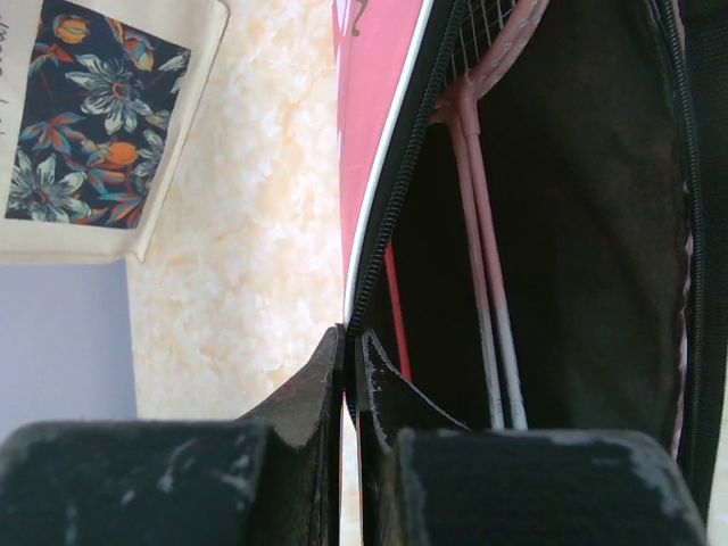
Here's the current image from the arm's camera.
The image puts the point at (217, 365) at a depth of 49 centimetres.
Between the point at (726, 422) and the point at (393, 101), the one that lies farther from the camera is the point at (726, 422).
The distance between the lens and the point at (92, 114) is 45 centimetres.
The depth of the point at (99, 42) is 42 centimetres.
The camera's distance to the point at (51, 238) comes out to 51 centimetres.
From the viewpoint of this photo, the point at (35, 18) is 38 centimetres away.
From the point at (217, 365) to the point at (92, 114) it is 29 centimetres.
